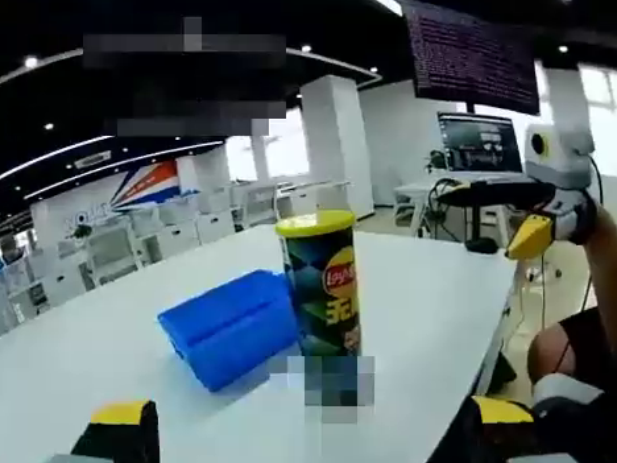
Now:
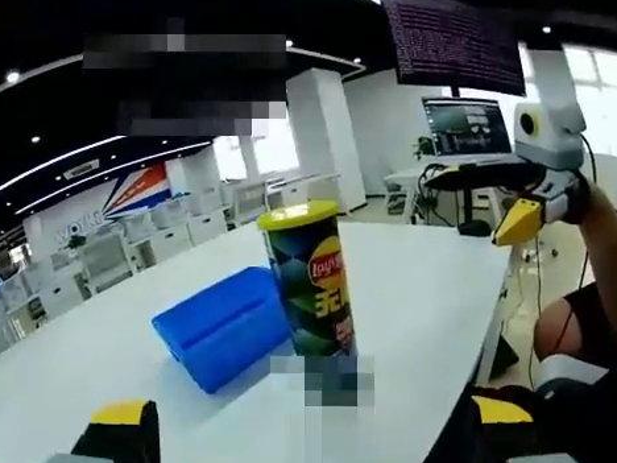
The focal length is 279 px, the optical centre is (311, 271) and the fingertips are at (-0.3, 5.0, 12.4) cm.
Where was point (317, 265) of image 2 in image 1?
[331, 274]
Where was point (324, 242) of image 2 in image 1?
[340, 252]
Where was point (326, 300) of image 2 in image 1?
[337, 308]
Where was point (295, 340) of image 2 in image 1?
[303, 345]
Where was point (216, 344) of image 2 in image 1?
[222, 344]
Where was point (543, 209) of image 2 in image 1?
[554, 224]
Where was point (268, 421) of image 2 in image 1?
[270, 421]
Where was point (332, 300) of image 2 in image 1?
[343, 308]
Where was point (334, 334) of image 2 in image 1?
[342, 341]
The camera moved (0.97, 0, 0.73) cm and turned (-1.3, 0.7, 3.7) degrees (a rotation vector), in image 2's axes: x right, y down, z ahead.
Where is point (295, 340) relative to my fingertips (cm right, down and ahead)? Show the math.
Same point in image 1: (303, 345)
Lens distortion: small
Corrected for the turn = (303, 345) rotated by (1.3, -0.7, -3.7) degrees = (304, 339)
Disparity in x = 304 - 295 = 9 px, too small to triangulate
Depth by eye ≈ 26.5 cm
Right of the camera ≈ -1.5 cm
Down from the camera ≈ 6.8 cm
Offset = (right, down, depth) - fingertips = (-1.5, 6.8, 26.5) - (-0.3, 5.0, 12.4) = (-1.2, 1.8, 14.1) cm
Would closing now pinch that exact spot? no
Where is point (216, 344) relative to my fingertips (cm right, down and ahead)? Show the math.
Same point in image 1: (222, 344)
Lens distortion: small
Corrected for the turn = (222, 344) rotated by (1.3, -0.7, -3.7) degrees = (223, 343)
Disparity in x = 223 - 216 = 7 px, too small to triangulate
Depth by eye ≈ 32.2 cm
Right of the camera ≈ -11.7 cm
Down from the camera ≈ 9.1 cm
Offset = (right, down, depth) - fingertips = (-11.7, 9.1, 32.2) - (-0.3, 5.0, 12.4) = (-11.4, 4.1, 19.8) cm
Would closing now pinch that exact spot? no
